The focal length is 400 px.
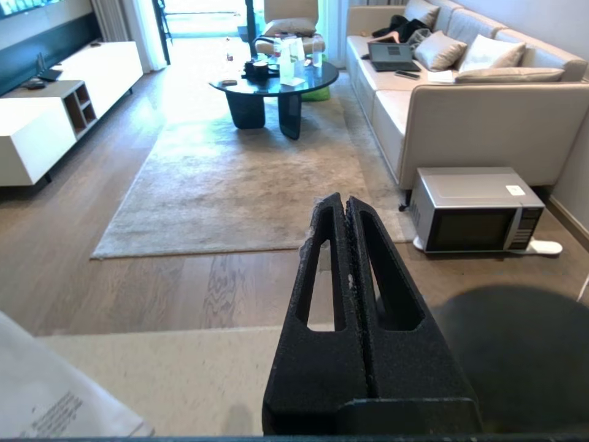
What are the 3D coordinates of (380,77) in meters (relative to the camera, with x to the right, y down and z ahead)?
(0.591, -0.989, 2.716)

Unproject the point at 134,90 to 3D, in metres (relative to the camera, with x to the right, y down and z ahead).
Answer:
(-1.609, -1.310, 4.022)

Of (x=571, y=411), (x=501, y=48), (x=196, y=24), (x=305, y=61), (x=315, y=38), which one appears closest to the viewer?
(x=571, y=411)

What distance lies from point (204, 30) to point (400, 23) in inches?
103.54

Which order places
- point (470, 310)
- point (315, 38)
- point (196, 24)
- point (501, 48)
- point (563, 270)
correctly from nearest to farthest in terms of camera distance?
1. point (470, 310)
2. point (563, 270)
3. point (501, 48)
4. point (315, 38)
5. point (196, 24)

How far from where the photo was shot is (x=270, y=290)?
1745mm

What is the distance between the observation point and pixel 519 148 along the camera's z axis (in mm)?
1899

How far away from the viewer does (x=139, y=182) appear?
2.54m

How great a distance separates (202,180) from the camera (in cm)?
254.5

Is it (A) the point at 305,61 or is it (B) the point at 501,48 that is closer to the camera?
(B) the point at 501,48

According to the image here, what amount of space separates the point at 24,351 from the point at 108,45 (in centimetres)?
387.3

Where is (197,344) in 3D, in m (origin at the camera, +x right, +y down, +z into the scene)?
(-0.120, 0.152, 0.490)

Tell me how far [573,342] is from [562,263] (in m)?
1.83

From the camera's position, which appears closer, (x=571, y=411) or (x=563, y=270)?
(x=571, y=411)

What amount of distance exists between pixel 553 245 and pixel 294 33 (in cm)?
305.7

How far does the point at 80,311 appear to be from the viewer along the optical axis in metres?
1.69

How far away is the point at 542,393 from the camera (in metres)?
0.21

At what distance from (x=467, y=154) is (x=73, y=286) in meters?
1.95

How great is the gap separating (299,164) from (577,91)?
1.56 metres

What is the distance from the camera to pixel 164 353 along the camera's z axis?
0.48m

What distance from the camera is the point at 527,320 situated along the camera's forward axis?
24.9 centimetres

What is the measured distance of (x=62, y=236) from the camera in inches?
83.61

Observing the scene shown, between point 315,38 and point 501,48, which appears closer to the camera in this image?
point 501,48
